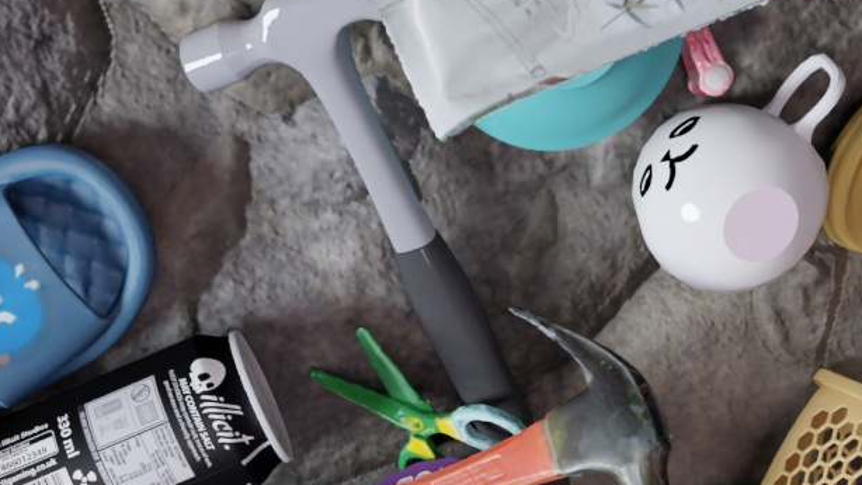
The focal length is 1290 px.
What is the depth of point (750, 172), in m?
0.579
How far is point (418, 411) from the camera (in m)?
0.659
